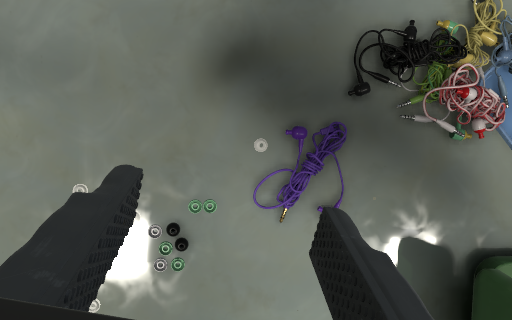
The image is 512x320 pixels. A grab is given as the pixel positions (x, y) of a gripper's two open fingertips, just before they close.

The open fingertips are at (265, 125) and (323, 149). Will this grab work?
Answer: No

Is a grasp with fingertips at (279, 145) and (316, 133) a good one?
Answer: Yes

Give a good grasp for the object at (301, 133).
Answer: [[280, 146], [314, 125]]

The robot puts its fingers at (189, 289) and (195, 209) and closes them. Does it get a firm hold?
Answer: No

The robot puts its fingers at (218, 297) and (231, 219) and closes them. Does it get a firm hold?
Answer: No

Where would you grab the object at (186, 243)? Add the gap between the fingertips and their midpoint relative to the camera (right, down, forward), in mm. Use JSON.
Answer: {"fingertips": [[164, 286], [175, 206]], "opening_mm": 72, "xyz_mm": [-76, 76, 385]}

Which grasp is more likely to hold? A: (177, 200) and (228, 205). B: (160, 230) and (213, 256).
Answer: A

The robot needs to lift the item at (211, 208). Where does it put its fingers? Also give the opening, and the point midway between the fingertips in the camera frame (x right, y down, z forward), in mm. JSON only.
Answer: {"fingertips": [[202, 186], [202, 225]], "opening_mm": 35, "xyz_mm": [-47, 40, 386]}

